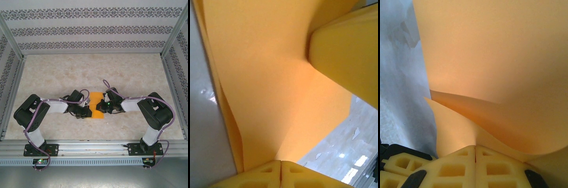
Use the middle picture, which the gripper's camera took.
<question>What is the direct line distance between the surface at (321, 172) and the paper at (273, 82)? (Unit: cm)</question>
<answer>10.1 cm</answer>
<question>Distance of the surface at (285, 78) relative to the surface at (295, 183)? (Unit: cm)</question>
<answer>4.1 cm</answer>
<question>Estimate the true distance between the surface at (213, 27) and the surface at (290, 21). (Unit: cm)</question>
<answer>3.0 cm</answer>
<question>Depth estimate for the surface at (290, 21), please. (Unit: cm)</question>
<answer>7.0 cm</answer>
<question>what is distance of the paper at (273, 82) to the camera
(Unit: cm)</question>
<answer>7.4 cm</answer>
<question>Which is nearer to the camera, would you say: the surface at (321, 172) or the surface at (213, 27)?</question>
<answer>The surface at (213, 27)</answer>
<question>Less than 10 cm from the camera: is that where the surface at (268, 176) is? (Y/N)</question>
<answer>Y</answer>
<question>Estimate the distance between the camera and the surface at (295, 183). (Unit: cm)</question>
<answer>6.9 cm</answer>
